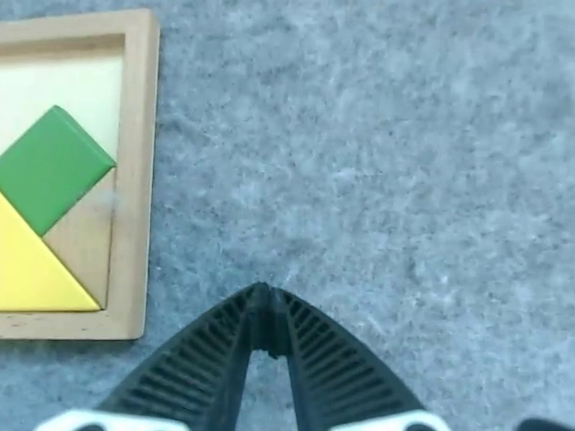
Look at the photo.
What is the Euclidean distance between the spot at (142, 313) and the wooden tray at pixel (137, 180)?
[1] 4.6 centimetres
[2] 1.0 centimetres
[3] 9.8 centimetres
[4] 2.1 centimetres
1
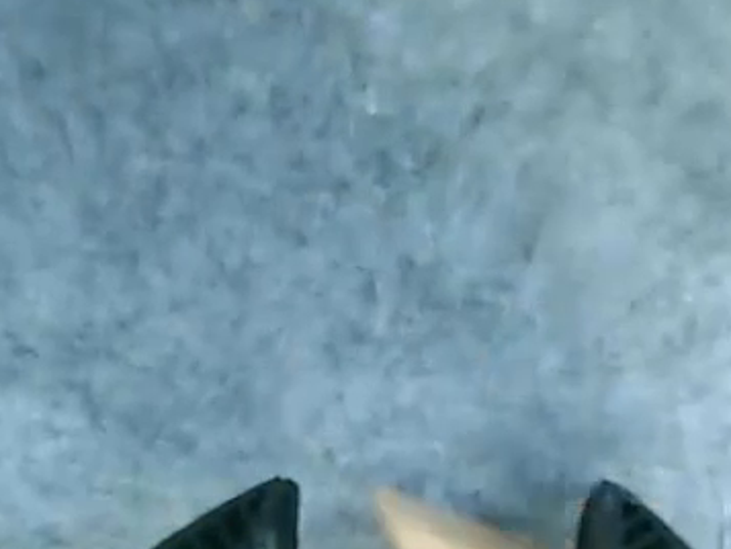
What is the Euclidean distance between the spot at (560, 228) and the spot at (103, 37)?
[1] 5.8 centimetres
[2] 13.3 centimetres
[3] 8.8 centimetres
1
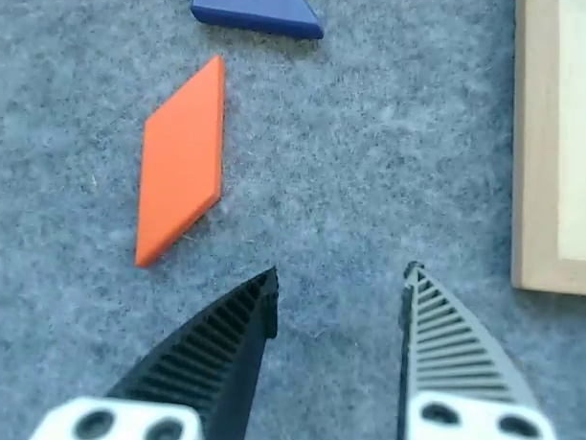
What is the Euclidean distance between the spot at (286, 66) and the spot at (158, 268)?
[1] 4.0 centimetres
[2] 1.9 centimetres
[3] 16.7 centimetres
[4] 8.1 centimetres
4
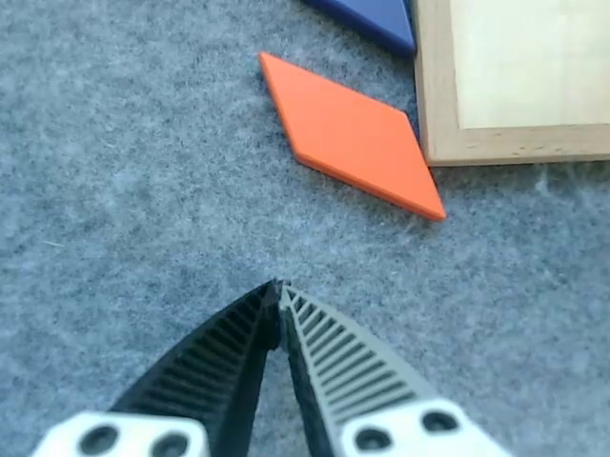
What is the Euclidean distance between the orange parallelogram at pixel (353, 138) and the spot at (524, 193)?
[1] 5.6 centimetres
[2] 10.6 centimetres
1
